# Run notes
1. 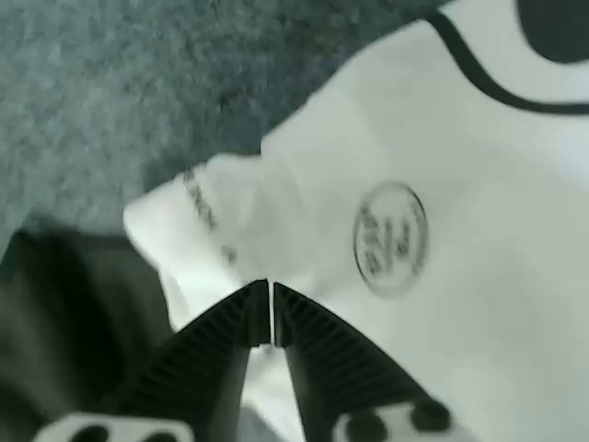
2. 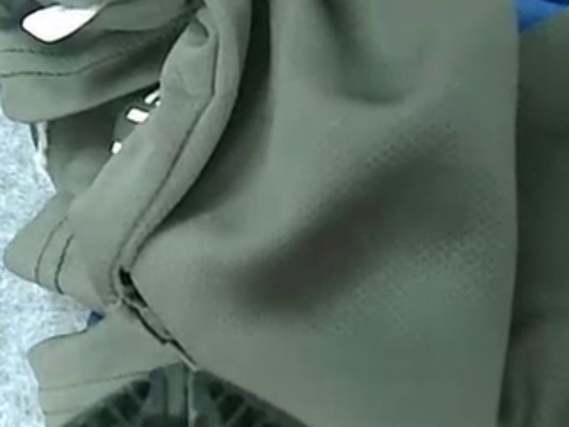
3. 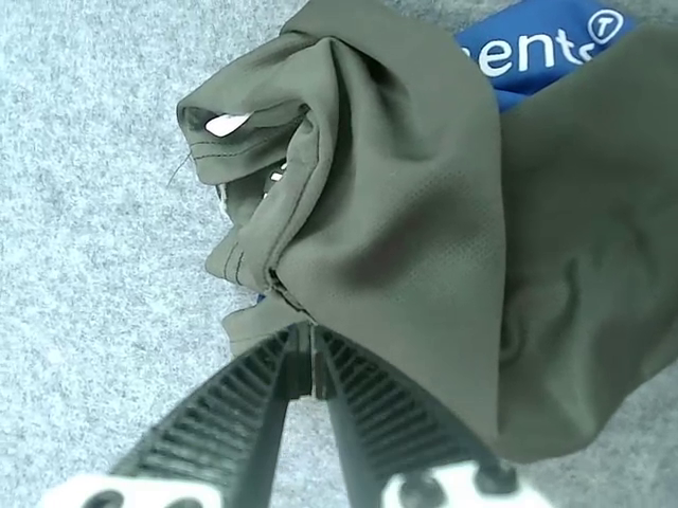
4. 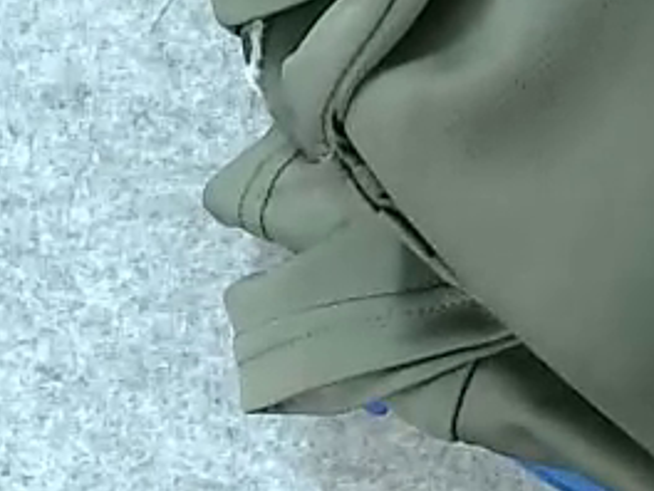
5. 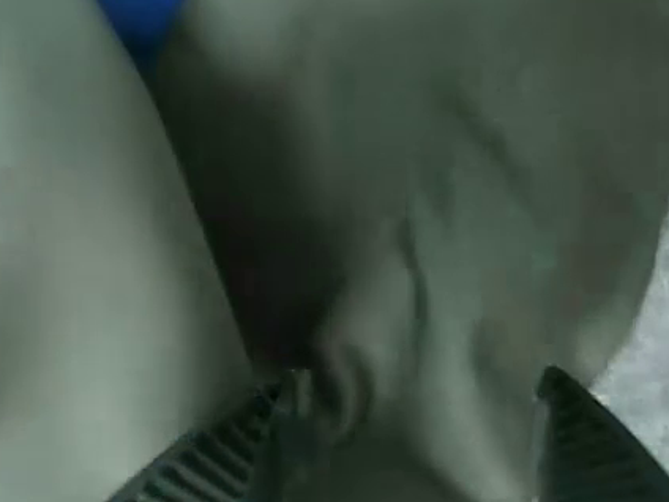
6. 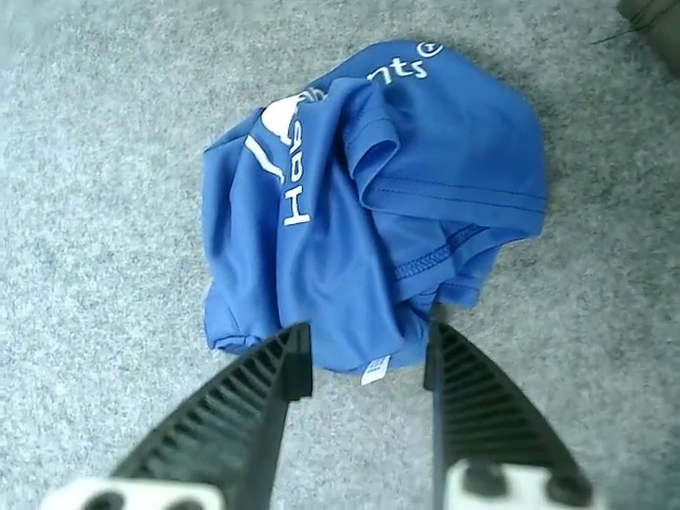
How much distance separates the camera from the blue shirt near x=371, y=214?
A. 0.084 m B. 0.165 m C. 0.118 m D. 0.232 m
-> D. 0.232 m
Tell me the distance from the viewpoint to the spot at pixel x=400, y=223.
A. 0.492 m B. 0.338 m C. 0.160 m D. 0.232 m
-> D. 0.232 m
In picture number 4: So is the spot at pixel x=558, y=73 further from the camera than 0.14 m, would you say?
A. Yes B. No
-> A. Yes
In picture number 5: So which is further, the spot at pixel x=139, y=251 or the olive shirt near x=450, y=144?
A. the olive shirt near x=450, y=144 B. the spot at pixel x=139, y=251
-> A. the olive shirt near x=450, y=144
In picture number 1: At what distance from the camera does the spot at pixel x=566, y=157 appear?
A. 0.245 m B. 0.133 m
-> B. 0.133 m
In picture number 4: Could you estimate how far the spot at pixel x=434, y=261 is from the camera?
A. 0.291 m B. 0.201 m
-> B. 0.201 m
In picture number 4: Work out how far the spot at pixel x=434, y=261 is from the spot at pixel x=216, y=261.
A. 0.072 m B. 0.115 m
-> B. 0.115 m
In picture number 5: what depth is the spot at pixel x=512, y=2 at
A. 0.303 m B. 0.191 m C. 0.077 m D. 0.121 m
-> D. 0.121 m
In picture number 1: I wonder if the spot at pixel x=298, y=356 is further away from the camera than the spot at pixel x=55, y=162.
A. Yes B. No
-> B. No
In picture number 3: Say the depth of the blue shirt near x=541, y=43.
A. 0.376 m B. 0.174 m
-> B. 0.174 m
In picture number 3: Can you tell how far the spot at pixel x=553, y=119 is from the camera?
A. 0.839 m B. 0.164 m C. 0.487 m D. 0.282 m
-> B. 0.164 m
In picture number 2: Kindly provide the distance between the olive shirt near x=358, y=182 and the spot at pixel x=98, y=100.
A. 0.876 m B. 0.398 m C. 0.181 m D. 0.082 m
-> D. 0.082 m
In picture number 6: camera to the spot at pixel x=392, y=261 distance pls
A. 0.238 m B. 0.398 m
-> A. 0.238 m
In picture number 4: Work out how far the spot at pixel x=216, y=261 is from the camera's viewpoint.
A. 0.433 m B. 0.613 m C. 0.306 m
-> C. 0.306 m
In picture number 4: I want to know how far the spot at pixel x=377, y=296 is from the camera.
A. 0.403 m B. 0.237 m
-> B. 0.237 m
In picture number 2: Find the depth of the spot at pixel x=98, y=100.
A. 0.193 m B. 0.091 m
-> A. 0.193 m
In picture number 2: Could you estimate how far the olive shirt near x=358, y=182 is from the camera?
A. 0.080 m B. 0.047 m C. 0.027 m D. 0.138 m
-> D. 0.138 m
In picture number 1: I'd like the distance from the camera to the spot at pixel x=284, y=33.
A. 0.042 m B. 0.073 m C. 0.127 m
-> C. 0.127 m
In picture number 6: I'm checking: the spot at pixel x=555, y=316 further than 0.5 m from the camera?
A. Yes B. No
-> B. No
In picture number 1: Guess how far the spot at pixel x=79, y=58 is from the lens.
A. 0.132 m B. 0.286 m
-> A. 0.132 m
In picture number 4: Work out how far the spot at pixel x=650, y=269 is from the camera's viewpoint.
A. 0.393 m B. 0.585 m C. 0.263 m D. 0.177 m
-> D. 0.177 m
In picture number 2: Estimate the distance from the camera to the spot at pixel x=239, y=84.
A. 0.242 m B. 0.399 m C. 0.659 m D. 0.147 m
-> D. 0.147 m
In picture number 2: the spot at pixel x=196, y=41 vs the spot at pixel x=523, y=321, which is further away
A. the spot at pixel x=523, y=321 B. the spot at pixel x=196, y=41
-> A. the spot at pixel x=523, y=321
